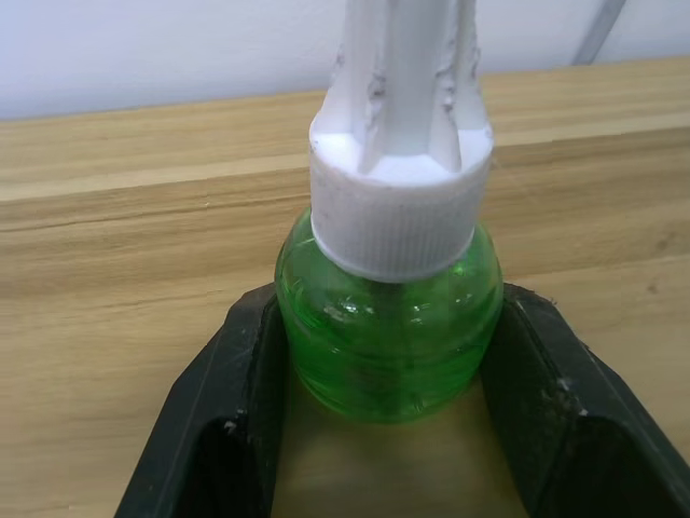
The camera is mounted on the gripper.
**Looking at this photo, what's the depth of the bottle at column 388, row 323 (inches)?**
Somewhere near 2.6 inches.

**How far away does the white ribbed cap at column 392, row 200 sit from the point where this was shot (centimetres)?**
The depth is 5.3 centimetres.

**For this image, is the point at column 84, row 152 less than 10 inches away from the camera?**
yes

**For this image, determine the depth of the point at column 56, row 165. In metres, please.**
Maybe 0.145 metres.

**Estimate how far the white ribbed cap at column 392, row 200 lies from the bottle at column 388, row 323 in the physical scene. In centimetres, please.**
It's about 2.1 centimetres.

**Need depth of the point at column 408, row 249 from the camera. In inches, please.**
Looks like 2.2 inches.

